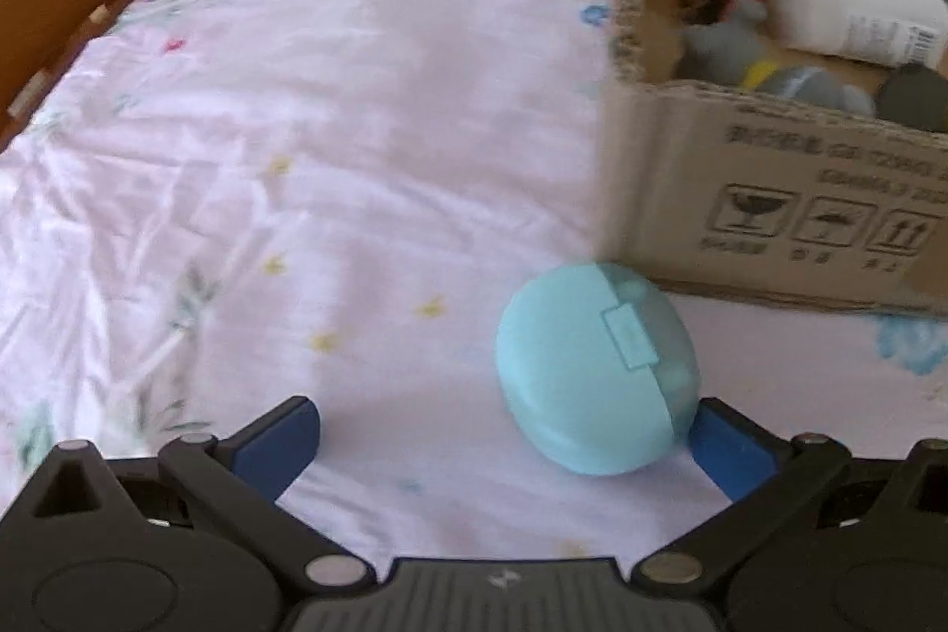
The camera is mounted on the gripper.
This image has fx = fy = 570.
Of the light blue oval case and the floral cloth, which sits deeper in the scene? The floral cloth.
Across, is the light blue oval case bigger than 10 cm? No.
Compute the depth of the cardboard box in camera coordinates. 13.1 cm.
